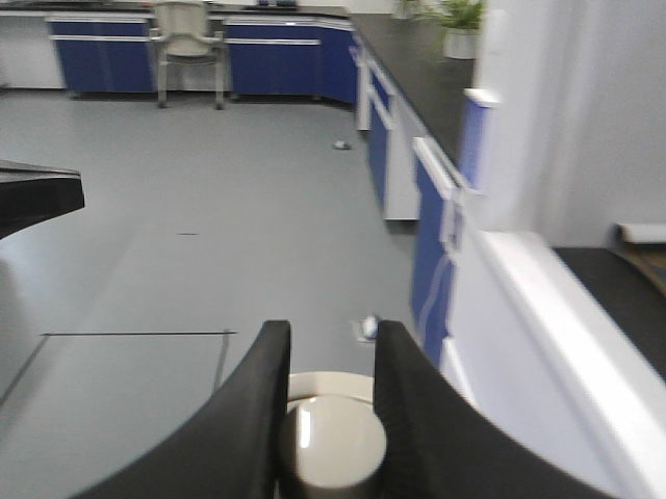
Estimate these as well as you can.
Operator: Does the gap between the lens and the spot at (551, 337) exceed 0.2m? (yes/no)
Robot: yes
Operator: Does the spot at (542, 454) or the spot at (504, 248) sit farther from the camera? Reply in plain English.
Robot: The spot at (504, 248) is the more distant one.
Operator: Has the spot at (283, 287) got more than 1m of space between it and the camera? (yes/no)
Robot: yes
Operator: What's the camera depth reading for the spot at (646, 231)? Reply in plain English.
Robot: Looks like 0.590m.
